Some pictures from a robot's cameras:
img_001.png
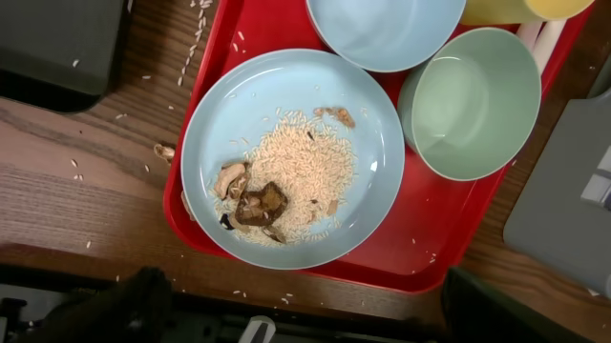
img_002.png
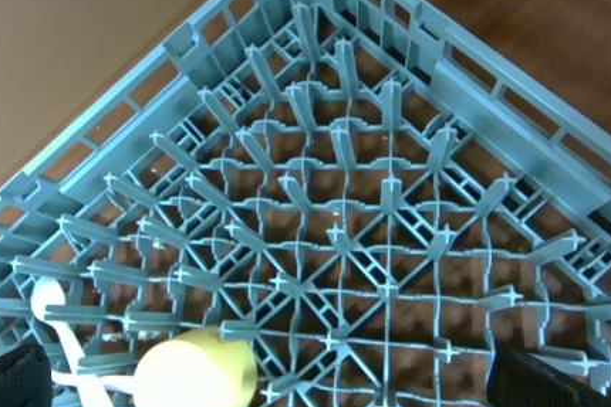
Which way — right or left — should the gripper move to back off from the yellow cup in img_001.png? left
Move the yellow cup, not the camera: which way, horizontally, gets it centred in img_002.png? right
